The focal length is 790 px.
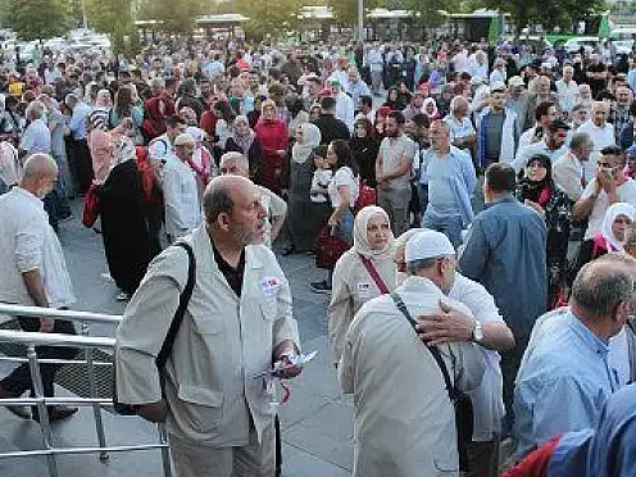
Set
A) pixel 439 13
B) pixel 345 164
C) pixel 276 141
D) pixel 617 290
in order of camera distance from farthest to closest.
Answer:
pixel 439 13 → pixel 276 141 → pixel 345 164 → pixel 617 290

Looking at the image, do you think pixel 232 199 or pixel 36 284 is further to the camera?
pixel 36 284

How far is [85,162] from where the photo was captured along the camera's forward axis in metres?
13.2

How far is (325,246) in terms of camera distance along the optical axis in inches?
328

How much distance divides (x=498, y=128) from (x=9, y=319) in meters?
6.74

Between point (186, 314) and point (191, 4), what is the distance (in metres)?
40.9

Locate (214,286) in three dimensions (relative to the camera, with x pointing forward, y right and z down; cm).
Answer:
(339, -44, 20)

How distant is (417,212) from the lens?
9.56 m

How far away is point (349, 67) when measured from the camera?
1884 centimetres

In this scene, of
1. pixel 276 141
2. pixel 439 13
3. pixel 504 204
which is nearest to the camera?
pixel 504 204

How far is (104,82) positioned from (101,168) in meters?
10.6

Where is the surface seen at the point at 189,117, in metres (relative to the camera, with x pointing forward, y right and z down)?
(10.56, -1.70, -1.60)

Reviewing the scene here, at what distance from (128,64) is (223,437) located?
27759 millimetres

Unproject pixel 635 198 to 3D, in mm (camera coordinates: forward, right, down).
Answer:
(6268, 2557, -326)

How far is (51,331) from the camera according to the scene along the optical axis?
5.44 metres

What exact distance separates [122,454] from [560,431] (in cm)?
313

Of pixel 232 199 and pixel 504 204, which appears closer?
pixel 232 199

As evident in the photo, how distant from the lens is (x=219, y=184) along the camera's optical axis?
11.5ft

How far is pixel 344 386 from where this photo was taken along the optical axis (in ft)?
12.2

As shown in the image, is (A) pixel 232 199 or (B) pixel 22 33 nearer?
(A) pixel 232 199

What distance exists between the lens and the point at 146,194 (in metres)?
7.93

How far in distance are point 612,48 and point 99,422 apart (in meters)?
26.2

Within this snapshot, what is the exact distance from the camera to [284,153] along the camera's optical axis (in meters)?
10.5
